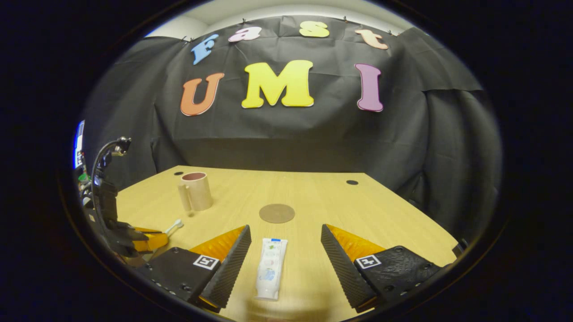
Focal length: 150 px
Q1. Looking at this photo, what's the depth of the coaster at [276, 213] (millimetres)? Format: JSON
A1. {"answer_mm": 336}

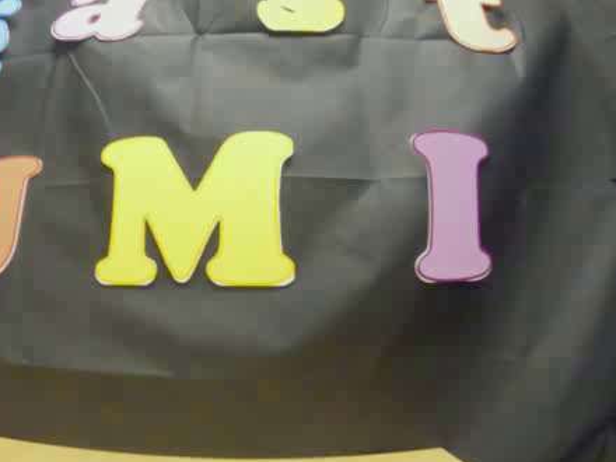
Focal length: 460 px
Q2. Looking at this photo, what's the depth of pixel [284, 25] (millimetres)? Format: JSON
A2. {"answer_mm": 904}

